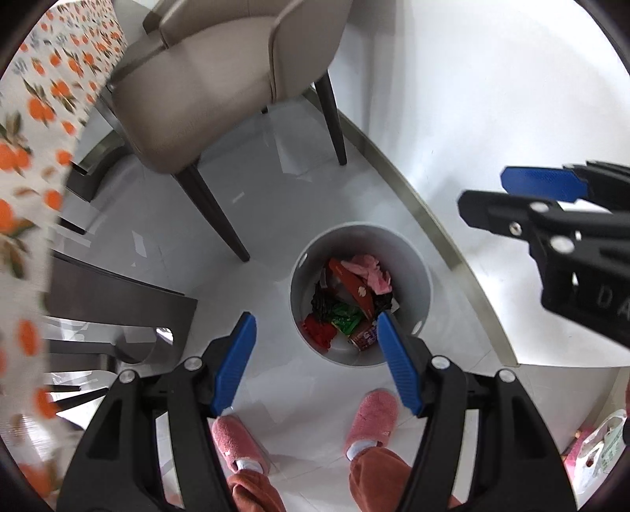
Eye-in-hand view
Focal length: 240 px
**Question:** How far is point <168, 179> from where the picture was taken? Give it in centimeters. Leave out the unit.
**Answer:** 76.4

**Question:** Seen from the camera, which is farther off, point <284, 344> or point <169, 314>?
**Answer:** point <284, 344>

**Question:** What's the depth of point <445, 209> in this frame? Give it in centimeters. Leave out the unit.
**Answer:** 54.4

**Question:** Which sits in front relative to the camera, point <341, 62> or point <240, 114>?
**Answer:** point <240, 114>

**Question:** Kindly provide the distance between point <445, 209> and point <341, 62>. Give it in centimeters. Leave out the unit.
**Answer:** 50.3

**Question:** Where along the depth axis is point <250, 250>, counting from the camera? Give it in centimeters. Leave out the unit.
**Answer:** 66.8

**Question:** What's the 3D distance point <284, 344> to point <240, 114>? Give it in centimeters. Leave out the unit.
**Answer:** 52.5

